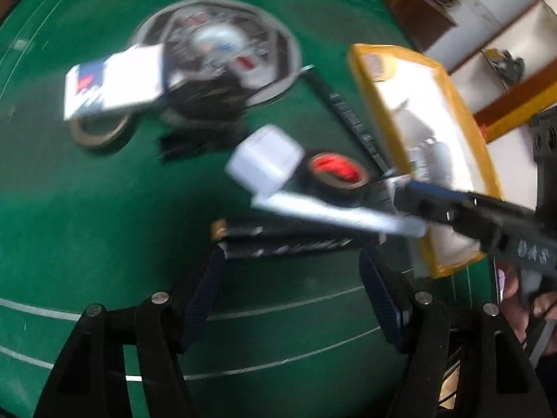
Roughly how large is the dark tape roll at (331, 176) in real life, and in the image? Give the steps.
Physical size ≈ 5.5 cm
Edge pixels: (301, 164), (367, 191)
Size in the image = √((367 - 301)² + (191 - 164)²) = 71 px
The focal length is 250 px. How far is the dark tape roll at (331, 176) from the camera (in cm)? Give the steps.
Depth = focal length × physical size / size in the image = 250 × 5.5 / 71 = 19.4 cm
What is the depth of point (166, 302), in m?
0.066
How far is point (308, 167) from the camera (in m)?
0.189
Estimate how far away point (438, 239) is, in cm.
23.4
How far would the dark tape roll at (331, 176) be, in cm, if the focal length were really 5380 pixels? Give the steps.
Depth = focal length × physical size / size in the image = 5380 × 5.5 / 71 = 416.8 cm
